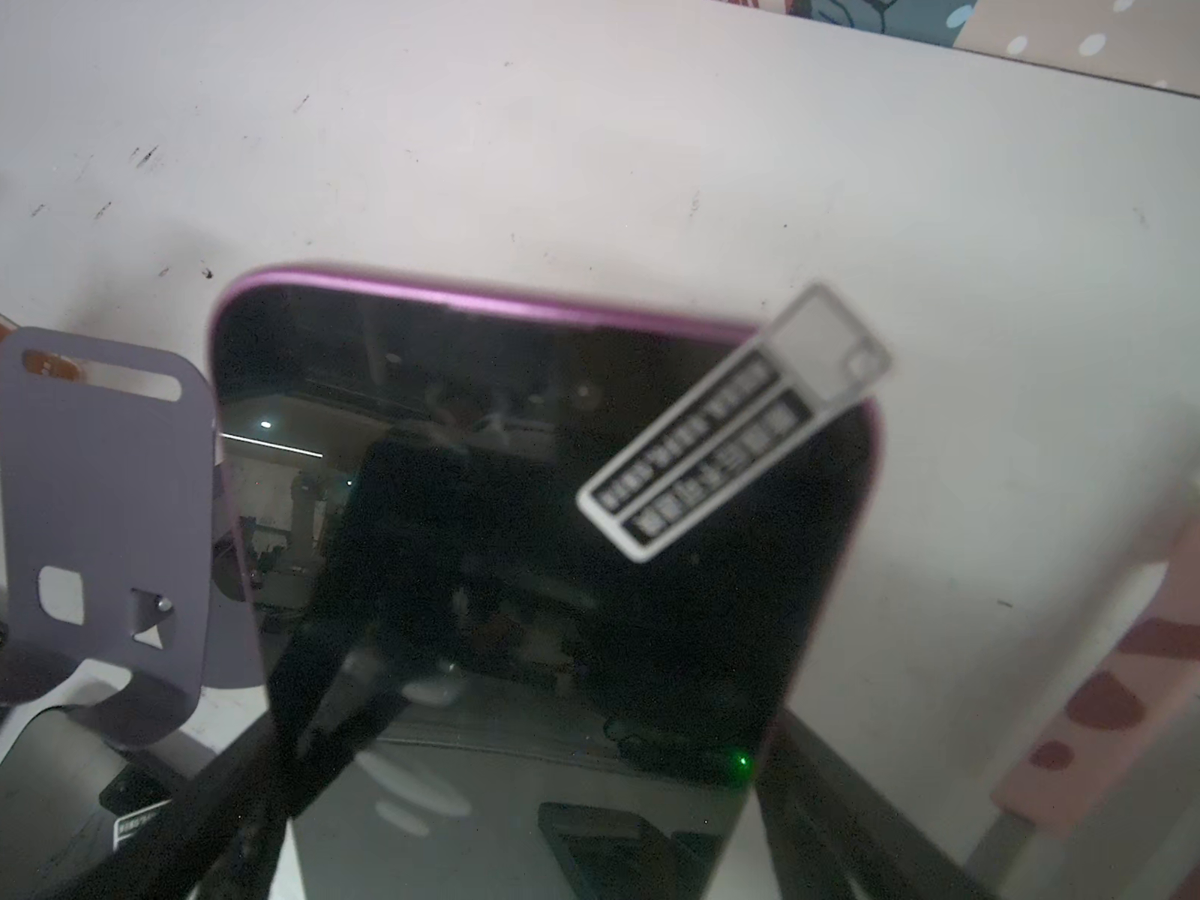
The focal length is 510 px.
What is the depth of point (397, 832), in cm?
8.5
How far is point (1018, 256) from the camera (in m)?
0.20
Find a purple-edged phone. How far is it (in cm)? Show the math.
Position in the image: (525, 695)
Endpoints: (253, 583), (828, 586)
Size in the image = sqrt((828 - 253)**2 + (586 - 583)**2) = 575 px
Actual size ~ 6.9 cm
Distance = focal length * actual size / size in the image = 510 * 6.9 / 575 = 6.1 cm
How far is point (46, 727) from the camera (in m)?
0.16
